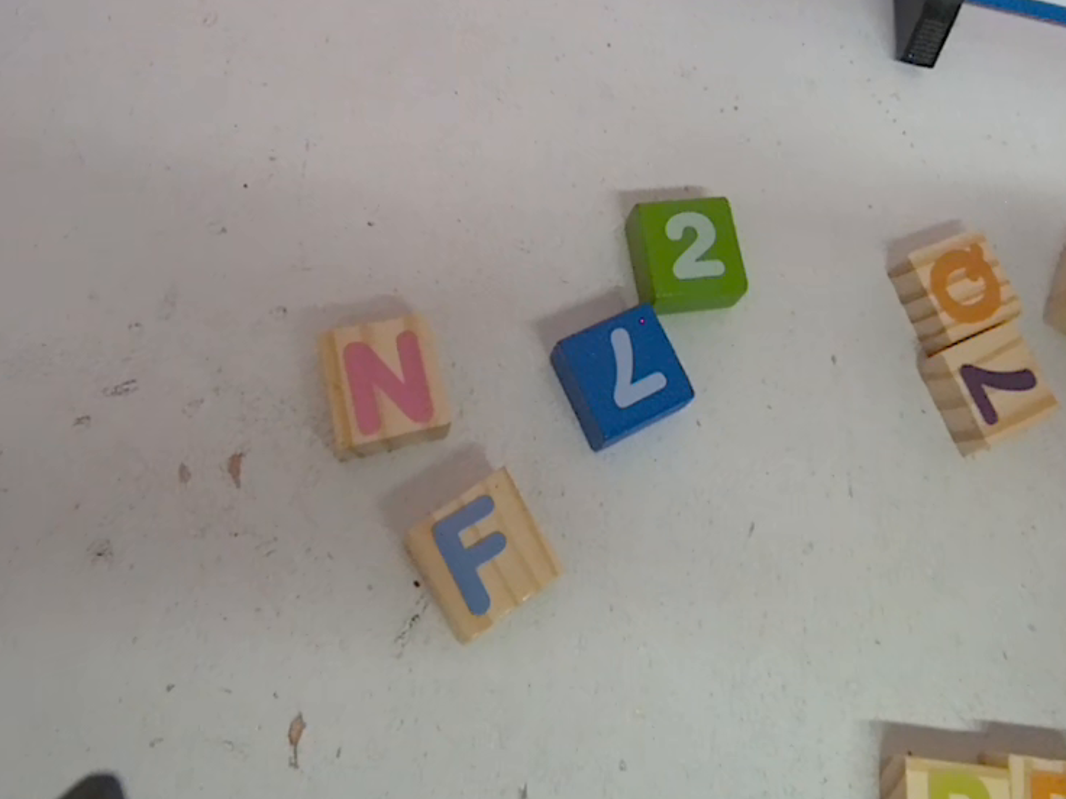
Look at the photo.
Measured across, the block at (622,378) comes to 32 mm.
